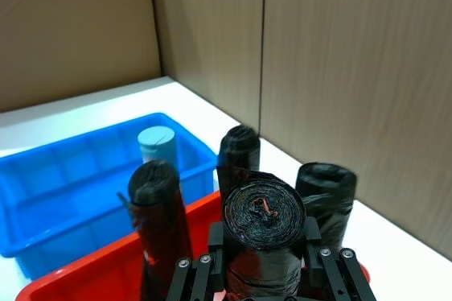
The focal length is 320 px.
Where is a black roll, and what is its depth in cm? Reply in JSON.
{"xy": [262, 216], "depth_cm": 14.5}
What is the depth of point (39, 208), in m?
0.419
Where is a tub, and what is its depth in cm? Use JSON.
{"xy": [157, 143], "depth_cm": 41.9}
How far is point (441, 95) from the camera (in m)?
0.325
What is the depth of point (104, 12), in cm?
70.0
